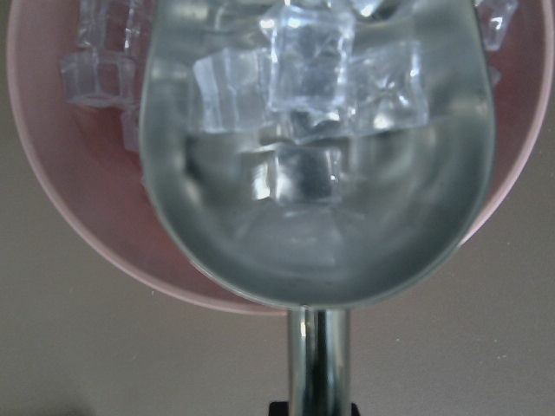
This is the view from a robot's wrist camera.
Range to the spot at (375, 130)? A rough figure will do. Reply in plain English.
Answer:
Depth: 137 mm.
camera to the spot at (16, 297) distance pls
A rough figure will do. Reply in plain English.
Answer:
I'd estimate 244 mm.
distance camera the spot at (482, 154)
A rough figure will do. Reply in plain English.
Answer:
Its depth is about 132 mm.
